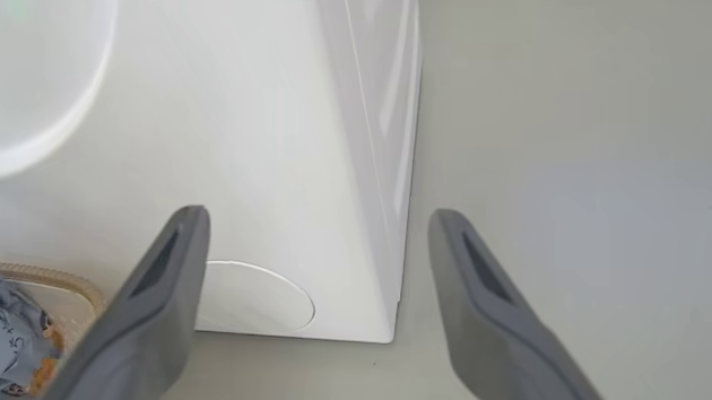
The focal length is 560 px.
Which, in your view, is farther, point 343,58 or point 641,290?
point 641,290

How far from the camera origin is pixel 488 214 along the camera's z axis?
546 millimetres

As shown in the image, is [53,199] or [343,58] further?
[53,199]

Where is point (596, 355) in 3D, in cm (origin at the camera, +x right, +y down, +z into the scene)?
(17.8, 11.4, 44.5)

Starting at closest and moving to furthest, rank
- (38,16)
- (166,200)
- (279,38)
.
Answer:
(279,38)
(38,16)
(166,200)

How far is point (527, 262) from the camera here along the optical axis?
0.51 m

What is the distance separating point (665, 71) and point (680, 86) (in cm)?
2.9

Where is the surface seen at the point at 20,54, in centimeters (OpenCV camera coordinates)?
(-19.2, -8.2, 29.0)

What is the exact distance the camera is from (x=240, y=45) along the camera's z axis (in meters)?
0.24

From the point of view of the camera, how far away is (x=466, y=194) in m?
0.56

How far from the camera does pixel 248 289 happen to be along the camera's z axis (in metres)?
0.42

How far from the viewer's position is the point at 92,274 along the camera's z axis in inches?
16.96

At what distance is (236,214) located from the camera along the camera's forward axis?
0.34 metres

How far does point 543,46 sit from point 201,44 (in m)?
0.55

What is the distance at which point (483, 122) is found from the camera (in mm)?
626

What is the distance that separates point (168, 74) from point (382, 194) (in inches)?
6.63

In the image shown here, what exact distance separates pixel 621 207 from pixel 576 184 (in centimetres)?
4.3

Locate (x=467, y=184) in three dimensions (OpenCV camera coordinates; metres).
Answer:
(0.111, -0.017, 0.572)

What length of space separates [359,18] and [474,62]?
0.43 metres

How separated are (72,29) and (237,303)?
0.799ft

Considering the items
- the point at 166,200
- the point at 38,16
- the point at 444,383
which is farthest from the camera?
the point at 444,383

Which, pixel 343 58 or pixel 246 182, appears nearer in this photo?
pixel 343 58

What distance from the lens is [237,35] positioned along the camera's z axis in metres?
0.24
